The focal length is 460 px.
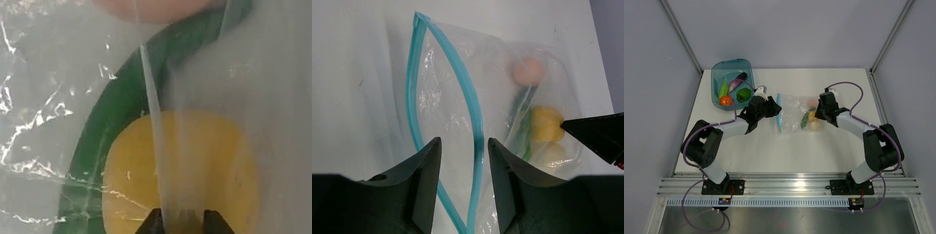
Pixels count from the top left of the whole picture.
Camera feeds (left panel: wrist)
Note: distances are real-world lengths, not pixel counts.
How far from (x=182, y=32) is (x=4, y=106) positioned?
0.10 meters

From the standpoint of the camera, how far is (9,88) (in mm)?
233

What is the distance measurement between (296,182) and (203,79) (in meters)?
0.06

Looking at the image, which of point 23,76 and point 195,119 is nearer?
point 195,119

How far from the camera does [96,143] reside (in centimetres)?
21.6

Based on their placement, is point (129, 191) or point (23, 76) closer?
point (129, 191)

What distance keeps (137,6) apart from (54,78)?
0.05 metres

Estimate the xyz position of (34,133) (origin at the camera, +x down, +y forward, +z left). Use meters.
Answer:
(0.008, 0.230, 0.060)

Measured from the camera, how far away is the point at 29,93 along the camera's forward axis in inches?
9.05

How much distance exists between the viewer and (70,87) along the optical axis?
223 millimetres

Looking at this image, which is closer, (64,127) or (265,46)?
(265,46)

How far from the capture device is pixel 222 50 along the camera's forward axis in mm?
195

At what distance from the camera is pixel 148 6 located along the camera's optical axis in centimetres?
20.3

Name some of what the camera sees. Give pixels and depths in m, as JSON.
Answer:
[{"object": "green pod", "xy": [87, 185], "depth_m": 0.217}, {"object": "yellow lemon", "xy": [197, 168], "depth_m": 0.165}]

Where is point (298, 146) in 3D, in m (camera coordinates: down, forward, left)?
(0.012, 0.188, -0.060)

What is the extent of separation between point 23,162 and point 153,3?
0.10 m

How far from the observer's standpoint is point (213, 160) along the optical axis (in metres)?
0.17

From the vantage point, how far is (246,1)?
0.19 meters
